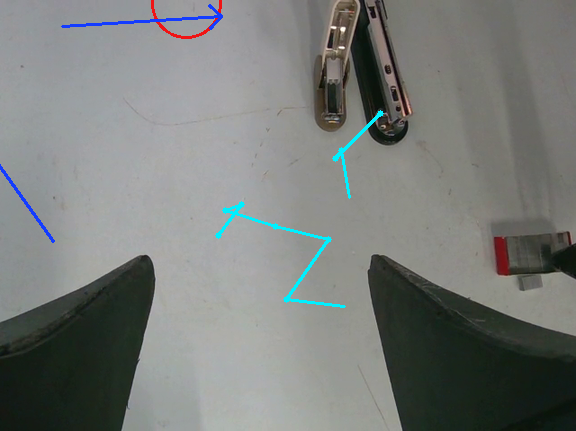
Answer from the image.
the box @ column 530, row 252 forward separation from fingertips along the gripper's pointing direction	117 millimetres
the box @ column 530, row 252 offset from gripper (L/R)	right by 247 millimetres
